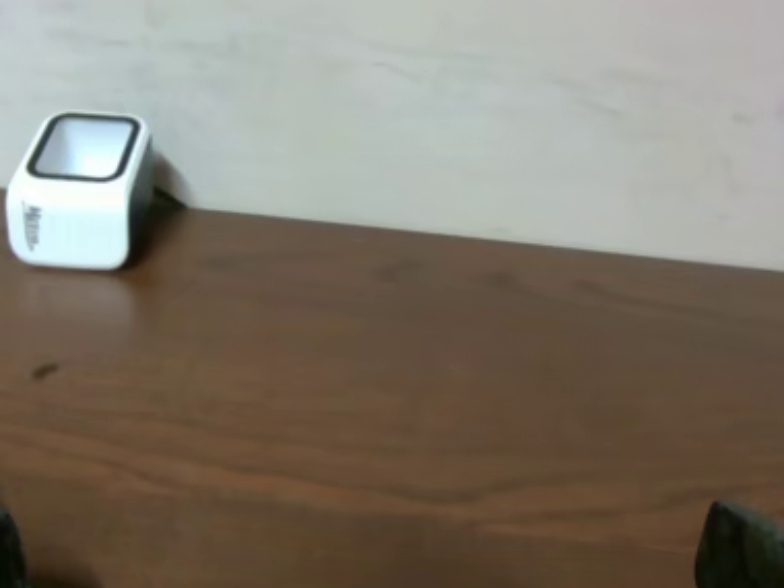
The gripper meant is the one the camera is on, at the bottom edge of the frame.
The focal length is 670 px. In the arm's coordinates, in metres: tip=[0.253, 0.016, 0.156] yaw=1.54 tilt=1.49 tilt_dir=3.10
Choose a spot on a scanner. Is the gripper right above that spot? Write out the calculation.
Scanner: at (81, 190)
Spot straight below the gripper: below the image
Offset right in the image ≈ -0.189 m
Offset up in the image ≈ 0.397 m
Image right, in the arm's axes = (cos(yaw), sin(yaw)) = (cos(1.54), sin(1.54)) = (0.031, 1.000)
Image up, in the arm's axes = (-sin(yaw), cos(yaw)) = (-1.000, 0.031)
Move = offset right * image right + offset up * image up = -0.189 * (0.031, 1.000) + 0.397 * (-1.000, 0.031) = (-0.403, -0.177) m
Goal = tip + move = (0.253, 0.016) + (-0.403, -0.177) = (-0.150, -0.161) m
Distance to move = sqrt((-0.403)^2 + (-0.177)^2) = 0.440 m
Lined up (within 0.02 m)? 0.440 >= 0.02, so no
